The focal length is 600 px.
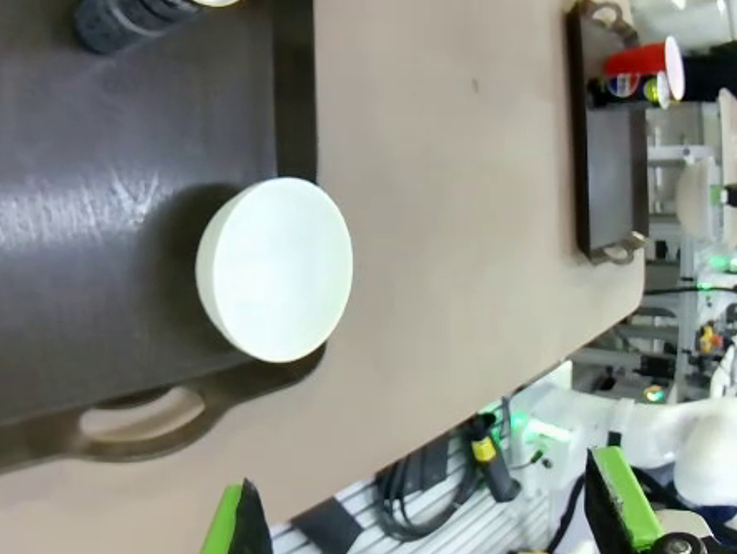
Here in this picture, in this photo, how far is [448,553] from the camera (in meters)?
0.897

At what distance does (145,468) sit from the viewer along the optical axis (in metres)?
0.361

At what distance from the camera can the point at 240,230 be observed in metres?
0.345

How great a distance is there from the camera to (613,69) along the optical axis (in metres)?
0.831

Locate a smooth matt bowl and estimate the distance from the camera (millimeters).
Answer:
(276, 270), 375 millimeters

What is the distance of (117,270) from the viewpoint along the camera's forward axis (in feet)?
1.104

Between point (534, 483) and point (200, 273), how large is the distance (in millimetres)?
894

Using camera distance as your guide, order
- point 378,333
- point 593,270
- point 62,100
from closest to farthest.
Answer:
point 62,100 < point 378,333 < point 593,270

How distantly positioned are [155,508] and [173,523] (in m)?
0.020

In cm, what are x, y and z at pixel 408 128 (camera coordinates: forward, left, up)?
(52.9, -3.5, 13.2)

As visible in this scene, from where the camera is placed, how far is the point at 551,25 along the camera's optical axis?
2.402 feet

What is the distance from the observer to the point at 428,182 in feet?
1.827

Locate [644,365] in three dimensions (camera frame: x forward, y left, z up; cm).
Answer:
(281.5, -138.8, -45.9)

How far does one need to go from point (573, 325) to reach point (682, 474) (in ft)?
0.977

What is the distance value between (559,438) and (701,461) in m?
0.266

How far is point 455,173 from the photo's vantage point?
586 mm

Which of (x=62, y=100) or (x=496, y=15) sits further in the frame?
(x=496, y=15)

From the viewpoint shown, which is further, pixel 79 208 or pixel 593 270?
pixel 593 270
